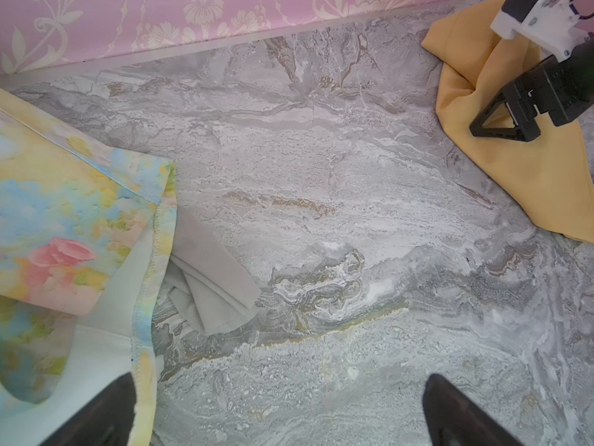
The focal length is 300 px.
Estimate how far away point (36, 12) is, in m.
0.307
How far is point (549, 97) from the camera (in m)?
0.316
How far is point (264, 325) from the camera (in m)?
0.278
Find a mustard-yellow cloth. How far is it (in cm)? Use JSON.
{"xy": [539, 169], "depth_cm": 37.1}
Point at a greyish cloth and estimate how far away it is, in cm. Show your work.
Location: (213, 295)
Endpoints: (172, 302), (227, 251)
Apparent span = sqrt((227 - 172)^2 + (302 - 251)^2) = 75 px
True span ≈ 6.5 cm
Distance = focal length * true span / apparent span = 300 * 6.5 / 75 = 26.0 cm
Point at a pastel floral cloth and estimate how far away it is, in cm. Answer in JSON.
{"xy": [7, 212], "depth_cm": 18.3}
